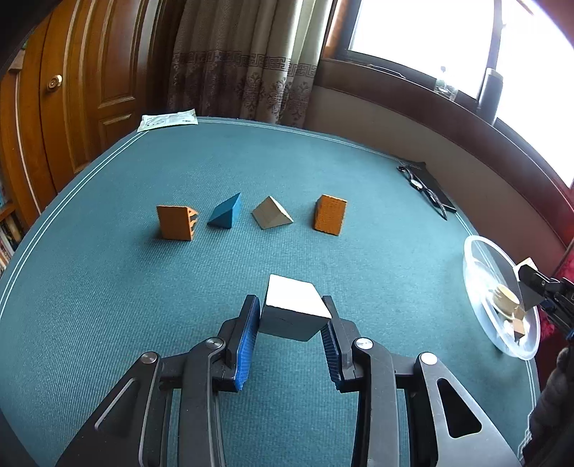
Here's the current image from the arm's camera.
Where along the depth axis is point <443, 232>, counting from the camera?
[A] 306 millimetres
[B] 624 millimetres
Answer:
A
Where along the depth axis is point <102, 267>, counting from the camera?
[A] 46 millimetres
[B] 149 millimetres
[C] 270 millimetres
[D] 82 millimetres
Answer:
B
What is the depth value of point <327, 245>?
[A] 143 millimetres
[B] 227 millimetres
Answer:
B
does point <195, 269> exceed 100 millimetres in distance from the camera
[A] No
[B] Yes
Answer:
B
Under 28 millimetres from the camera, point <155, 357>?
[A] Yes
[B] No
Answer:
B
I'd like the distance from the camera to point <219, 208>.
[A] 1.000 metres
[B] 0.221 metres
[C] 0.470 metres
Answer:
B
